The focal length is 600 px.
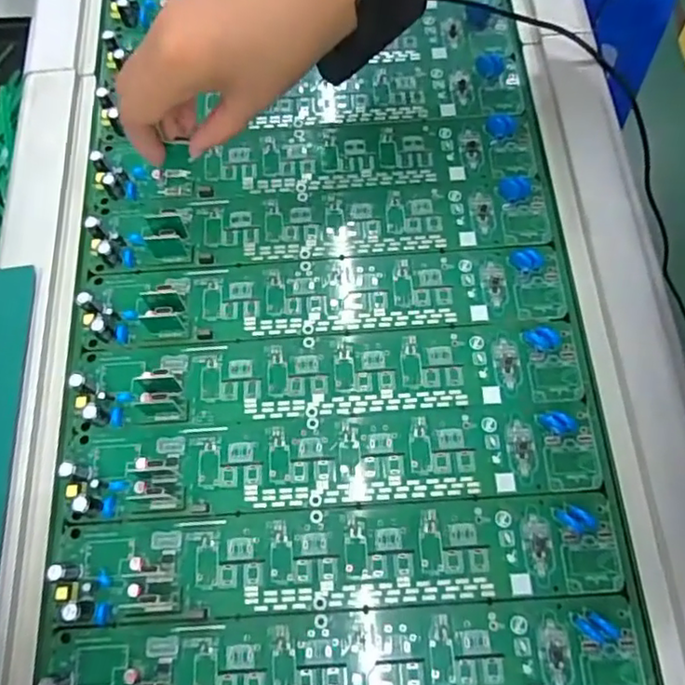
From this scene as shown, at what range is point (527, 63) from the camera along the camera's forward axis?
0.417 m

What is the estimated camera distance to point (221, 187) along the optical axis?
387mm

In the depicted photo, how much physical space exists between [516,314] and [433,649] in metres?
0.185

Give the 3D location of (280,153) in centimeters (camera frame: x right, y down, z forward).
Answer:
(-4.1, -12.5, 39.5)

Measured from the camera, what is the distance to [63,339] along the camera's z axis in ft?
1.176

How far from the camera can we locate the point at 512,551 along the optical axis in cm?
30.4

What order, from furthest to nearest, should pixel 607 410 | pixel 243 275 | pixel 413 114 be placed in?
pixel 413 114 > pixel 243 275 > pixel 607 410

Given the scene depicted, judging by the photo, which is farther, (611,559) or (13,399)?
(13,399)

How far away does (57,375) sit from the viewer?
35.3 centimetres

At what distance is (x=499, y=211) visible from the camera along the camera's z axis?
14.79 inches

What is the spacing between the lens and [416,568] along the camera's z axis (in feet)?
0.993

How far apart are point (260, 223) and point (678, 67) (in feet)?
5.329

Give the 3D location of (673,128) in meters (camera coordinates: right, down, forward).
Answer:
(0.892, -0.576, 1.612)

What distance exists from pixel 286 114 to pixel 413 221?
0.389 feet

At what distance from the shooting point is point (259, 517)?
31.4 cm

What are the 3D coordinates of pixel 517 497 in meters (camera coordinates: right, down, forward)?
(0.091, 0.081, 0.313)

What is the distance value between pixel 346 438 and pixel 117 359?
0.141 meters

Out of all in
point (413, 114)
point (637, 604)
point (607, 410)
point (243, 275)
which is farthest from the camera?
point (413, 114)

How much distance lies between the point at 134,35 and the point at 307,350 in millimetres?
284

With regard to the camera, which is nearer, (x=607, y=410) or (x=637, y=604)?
(x=637, y=604)

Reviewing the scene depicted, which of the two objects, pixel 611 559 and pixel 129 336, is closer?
pixel 611 559

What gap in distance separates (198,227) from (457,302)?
16.7 centimetres

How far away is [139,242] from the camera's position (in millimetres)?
370
